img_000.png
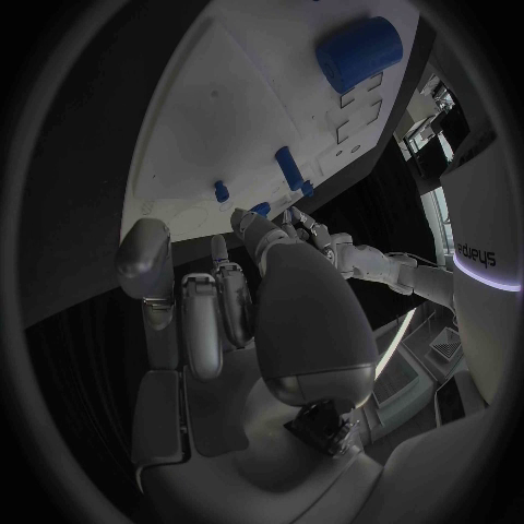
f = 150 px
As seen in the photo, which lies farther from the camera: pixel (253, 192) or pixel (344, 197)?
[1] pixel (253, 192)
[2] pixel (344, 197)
[2] pixel (344, 197)
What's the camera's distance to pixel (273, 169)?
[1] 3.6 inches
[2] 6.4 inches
[2] 6.4 inches
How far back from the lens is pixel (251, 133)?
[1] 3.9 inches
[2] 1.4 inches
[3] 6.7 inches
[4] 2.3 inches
[1] 3.9 inches
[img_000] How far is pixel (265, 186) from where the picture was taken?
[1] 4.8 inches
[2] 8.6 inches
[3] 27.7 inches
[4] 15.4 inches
[2] 8.6 inches
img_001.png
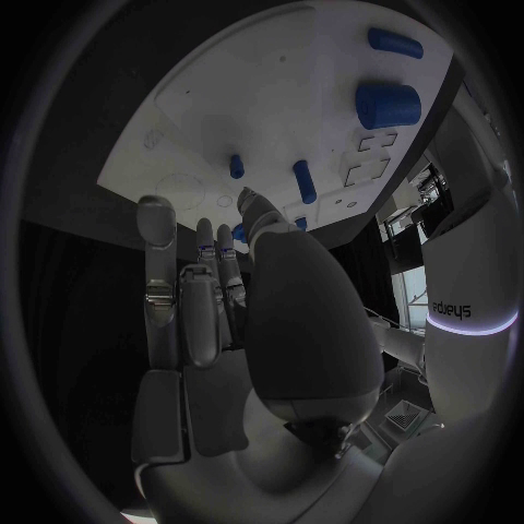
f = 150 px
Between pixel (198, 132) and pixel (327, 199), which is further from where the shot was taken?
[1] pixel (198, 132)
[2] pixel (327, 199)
[2] pixel (327, 199)
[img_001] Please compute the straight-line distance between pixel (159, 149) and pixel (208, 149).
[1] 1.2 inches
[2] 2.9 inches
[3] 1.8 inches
[3] 1.8 inches
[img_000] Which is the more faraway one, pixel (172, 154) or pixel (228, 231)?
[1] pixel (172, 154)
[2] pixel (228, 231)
[2] pixel (228, 231)
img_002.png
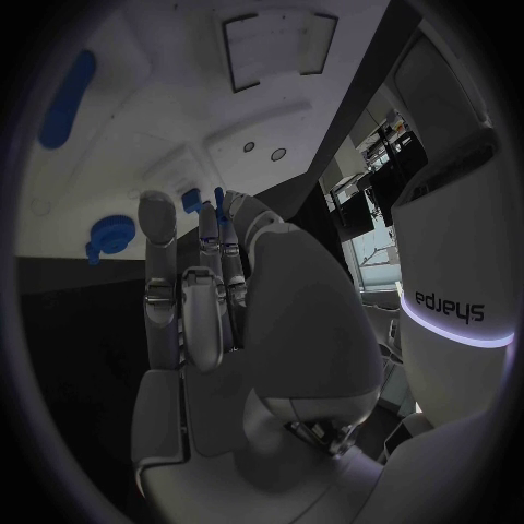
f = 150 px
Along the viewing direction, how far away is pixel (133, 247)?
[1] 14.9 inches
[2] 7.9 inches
[2] 7.9 inches
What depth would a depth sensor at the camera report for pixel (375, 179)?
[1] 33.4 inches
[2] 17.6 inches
[1] 33.4 inches
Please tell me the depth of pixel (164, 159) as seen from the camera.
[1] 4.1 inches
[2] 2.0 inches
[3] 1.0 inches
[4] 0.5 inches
[1] 4.1 inches
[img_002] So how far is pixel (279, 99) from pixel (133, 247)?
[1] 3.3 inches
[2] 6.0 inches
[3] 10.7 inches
[3] 10.7 inches
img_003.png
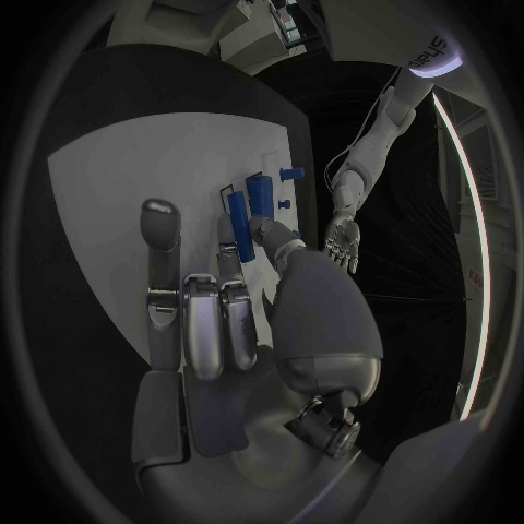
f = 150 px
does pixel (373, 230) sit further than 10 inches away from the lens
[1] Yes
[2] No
[1] Yes
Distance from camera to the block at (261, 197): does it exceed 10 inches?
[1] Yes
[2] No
[2] No
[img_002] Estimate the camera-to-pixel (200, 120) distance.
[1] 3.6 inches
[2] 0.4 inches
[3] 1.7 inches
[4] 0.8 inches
[1] 3.6 inches
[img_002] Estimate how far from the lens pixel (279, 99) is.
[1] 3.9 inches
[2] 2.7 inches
[1] 3.9 inches
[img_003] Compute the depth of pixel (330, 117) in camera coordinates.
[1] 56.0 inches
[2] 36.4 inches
[2] 36.4 inches
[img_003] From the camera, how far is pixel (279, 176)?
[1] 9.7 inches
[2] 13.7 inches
[1] 9.7 inches
